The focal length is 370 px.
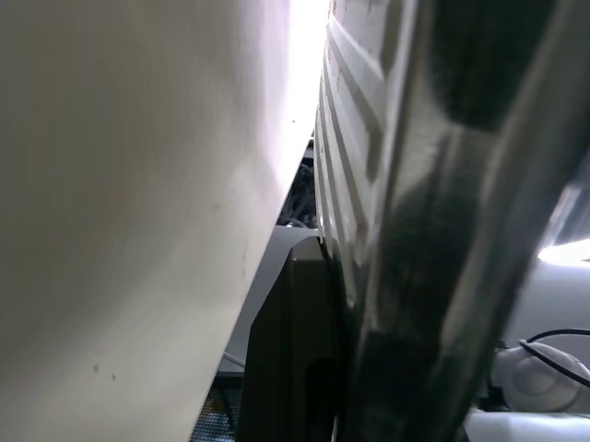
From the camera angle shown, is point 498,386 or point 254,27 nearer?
point 254,27

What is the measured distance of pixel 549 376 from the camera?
31.2 centimetres

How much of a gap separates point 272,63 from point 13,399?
0.470 feet

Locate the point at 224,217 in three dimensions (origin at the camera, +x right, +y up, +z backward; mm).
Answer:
(-27, 2, -141)

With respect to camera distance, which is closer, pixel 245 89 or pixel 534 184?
pixel 534 184

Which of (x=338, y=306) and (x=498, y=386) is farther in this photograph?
(x=498, y=386)

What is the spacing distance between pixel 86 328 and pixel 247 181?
0.305 ft

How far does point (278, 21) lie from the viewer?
0.510 feet

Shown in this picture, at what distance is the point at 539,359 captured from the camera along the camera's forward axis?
32.2 centimetres

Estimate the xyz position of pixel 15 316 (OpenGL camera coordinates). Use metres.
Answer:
(-0.048, -0.016, -0.062)

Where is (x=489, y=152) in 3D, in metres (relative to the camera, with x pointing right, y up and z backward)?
(0.025, 0.009, -0.046)

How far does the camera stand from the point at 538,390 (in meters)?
0.309

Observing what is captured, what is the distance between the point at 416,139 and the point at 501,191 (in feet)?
0.043

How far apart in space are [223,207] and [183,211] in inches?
1.19

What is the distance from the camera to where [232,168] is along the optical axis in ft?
0.457

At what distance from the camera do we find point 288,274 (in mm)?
75

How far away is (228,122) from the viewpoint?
127mm

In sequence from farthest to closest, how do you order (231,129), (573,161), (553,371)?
(553,371) > (231,129) > (573,161)

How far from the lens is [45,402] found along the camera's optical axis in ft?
0.234

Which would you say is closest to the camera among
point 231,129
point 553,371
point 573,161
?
point 573,161

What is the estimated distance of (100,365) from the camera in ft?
0.282

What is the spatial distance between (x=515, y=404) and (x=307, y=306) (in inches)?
13.60

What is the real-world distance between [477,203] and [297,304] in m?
0.035
